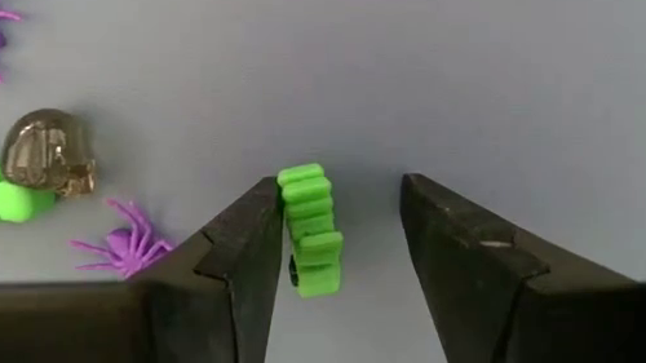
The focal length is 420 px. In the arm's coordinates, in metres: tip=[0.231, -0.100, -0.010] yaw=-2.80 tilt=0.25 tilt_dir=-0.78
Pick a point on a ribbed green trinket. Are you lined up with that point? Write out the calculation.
Ribbed green trinket: pixel (310, 226)
Going straight down, the gripper lands at: (341, 202)
Offset right in the picture: about -0.007 m
Offset up in the picture: about -0.004 m
Picture right, in the arm's axes = (cos(yaw), sin(yaw)) = (cos(-2.80), sin(-2.80)) = (-0.942, -0.335)
Picture up, in the arm's axes = (-sin(yaw), cos(yaw)) = (0.335, -0.942)
Move = offset right * picture right + offset up * picture up = -0.007 * (-0.942, -0.335) + (-0.004) * (0.335, -0.942) = (0.005, 0.006) m
New position = tip + move = (0.231, -0.100) + (0.005, 0.006) = (0.236, -0.094) m
Distance to move = sqrt(0.005^2 + 0.006^2) = 0.008 m
Lined up (within 0.02 m)? 0.008 < 0.02, so yes
